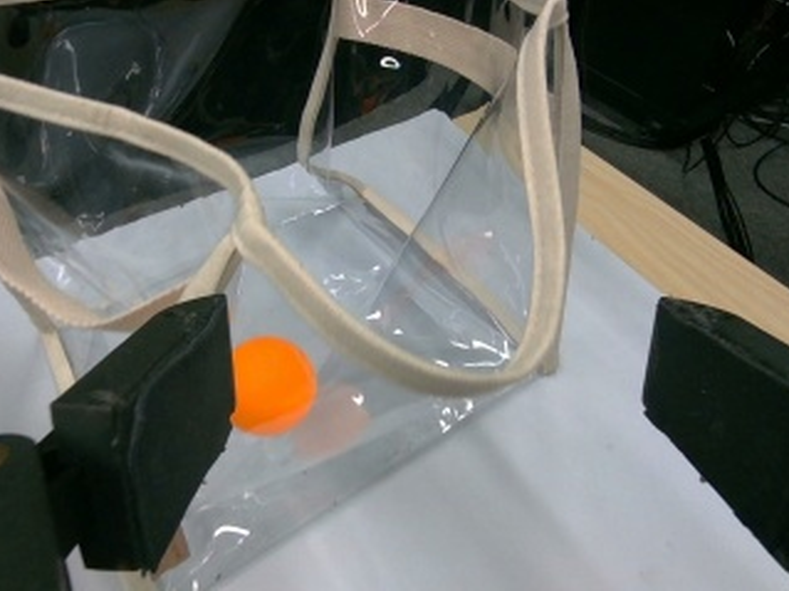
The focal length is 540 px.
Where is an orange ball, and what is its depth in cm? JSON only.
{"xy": [273, 369], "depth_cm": 20.9}
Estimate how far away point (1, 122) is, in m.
0.215
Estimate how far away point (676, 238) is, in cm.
42.1
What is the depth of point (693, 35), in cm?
131.5
